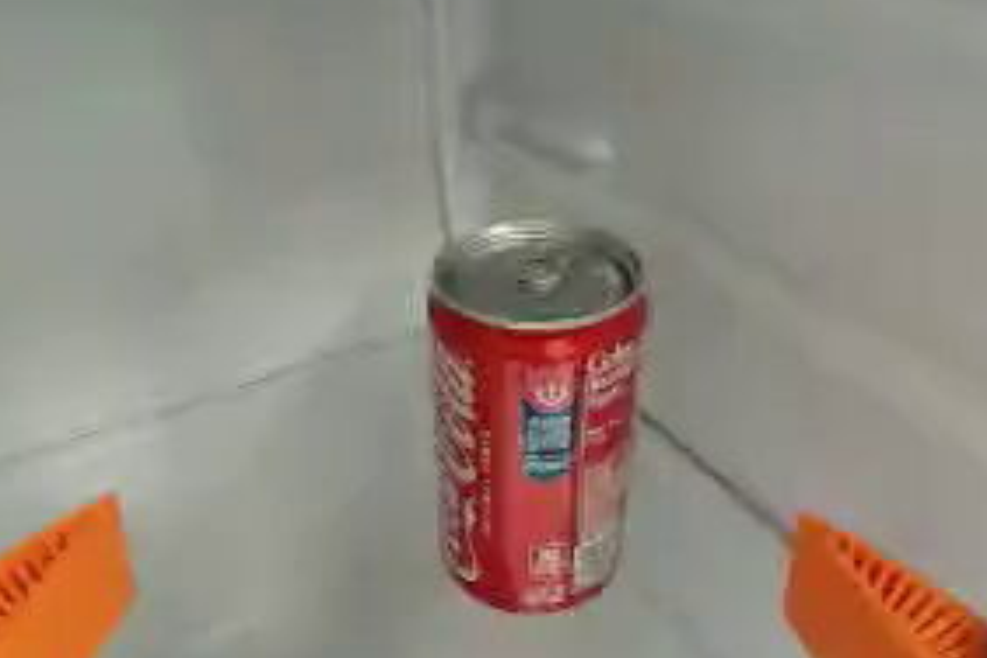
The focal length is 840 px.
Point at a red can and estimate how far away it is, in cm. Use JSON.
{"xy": [530, 299], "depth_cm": 20.4}
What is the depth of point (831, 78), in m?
0.208
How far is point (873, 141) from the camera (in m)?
0.203
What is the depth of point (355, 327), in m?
0.380
